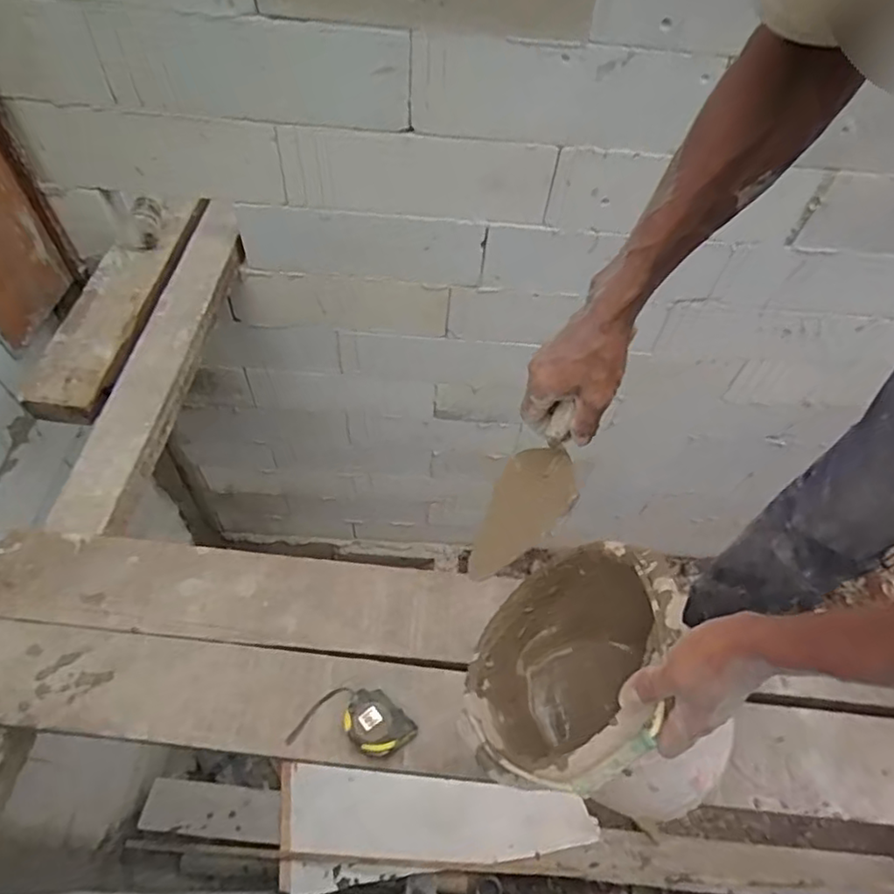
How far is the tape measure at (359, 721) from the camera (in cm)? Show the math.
Opposite edges: (303, 715), (418, 733)
Actual size ≈ 16.7 cm
Size in the image = √((418 - 303)² + (733 - 715)²) = 116 px
Focal length ≈ 640 px
Depth = focal length × actual size / size in the image = 640 × 16.7 / 116 = 92.1 cm
